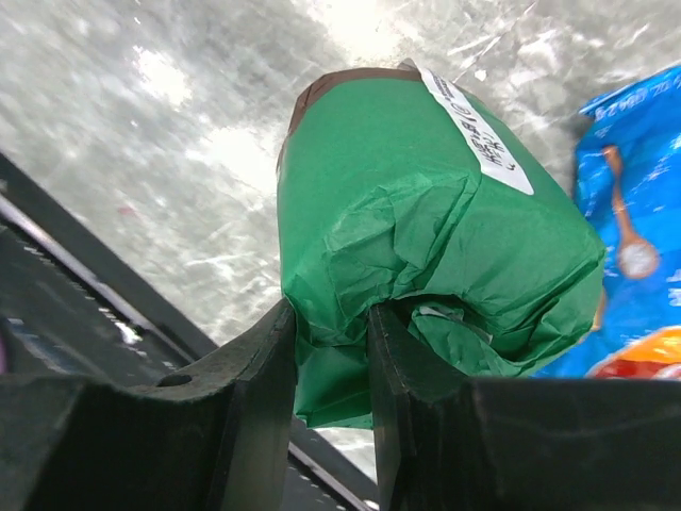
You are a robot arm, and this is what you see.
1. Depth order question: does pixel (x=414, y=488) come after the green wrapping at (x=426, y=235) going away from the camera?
no
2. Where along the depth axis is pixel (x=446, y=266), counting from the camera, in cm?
~12.8 cm
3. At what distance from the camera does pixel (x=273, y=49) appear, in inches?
~9.8 in
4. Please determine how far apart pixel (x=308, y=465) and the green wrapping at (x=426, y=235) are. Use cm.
~28.4 cm
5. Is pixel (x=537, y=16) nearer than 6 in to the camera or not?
no
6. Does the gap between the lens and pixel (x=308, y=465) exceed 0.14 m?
yes
